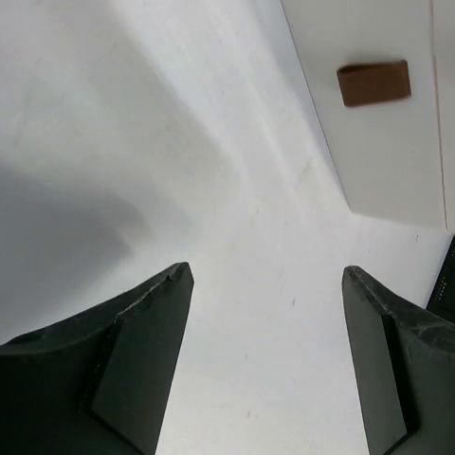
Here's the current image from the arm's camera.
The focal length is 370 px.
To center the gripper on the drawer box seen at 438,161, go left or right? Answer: right
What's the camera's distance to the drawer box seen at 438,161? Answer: 215 mm
